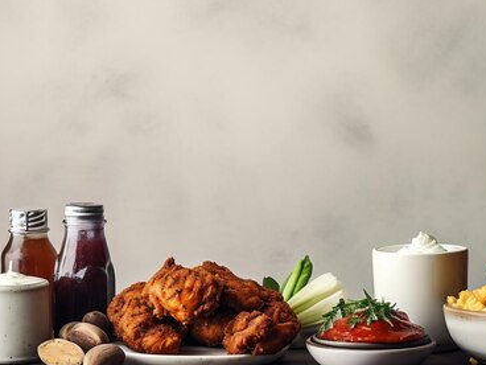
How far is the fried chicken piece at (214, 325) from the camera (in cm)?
217.8
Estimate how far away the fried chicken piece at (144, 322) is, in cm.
213.9
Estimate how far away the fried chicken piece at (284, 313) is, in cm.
218.4
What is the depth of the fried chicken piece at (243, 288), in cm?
219.7
